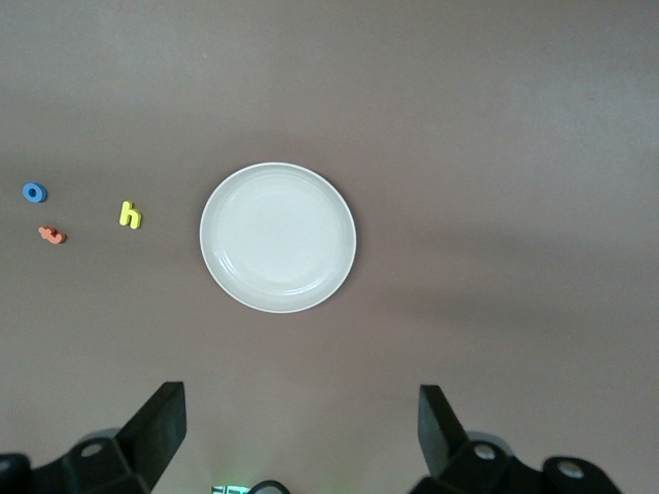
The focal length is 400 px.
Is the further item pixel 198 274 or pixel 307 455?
pixel 307 455

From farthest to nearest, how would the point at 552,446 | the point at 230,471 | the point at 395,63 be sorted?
the point at 230,471 → the point at 552,446 → the point at 395,63

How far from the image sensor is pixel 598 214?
1.660ft

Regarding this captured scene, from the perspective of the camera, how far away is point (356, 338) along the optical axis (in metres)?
0.569

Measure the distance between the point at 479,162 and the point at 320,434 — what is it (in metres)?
0.465

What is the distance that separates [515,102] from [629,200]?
0.197m

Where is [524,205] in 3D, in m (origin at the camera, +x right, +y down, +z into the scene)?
(0.245, -0.055, 0.506)

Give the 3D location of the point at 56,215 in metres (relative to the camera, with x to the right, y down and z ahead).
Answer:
(-0.372, -0.045, 0.532)

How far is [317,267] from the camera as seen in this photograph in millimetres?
534

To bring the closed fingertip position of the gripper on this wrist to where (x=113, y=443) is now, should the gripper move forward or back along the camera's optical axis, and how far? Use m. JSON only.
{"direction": "back", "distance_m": 0.055}

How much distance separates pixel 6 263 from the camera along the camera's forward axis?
554mm

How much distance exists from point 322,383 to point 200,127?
0.395 metres

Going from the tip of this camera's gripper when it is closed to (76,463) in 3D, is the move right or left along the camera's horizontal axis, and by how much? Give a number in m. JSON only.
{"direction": "left", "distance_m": 0.054}

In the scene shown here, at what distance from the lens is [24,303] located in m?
0.572

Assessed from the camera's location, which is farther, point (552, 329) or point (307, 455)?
point (307, 455)

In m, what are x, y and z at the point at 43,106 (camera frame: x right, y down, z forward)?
(-0.358, -0.177, 0.490)

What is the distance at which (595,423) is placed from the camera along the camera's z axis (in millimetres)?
596

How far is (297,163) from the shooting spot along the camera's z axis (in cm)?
50.0

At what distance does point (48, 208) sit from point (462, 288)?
56.8 centimetres

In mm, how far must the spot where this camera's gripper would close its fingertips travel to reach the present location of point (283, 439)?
527

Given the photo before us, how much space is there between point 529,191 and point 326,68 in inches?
11.57

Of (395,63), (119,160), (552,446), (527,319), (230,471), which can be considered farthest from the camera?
(230,471)

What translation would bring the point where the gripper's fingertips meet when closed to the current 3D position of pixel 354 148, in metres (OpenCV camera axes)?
(0.039, -0.183, 0.329)

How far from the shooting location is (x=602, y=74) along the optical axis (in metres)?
0.459

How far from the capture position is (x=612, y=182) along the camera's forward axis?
1.621 ft

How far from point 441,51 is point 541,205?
227 millimetres

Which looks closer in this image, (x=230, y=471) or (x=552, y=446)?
(x=552, y=446)
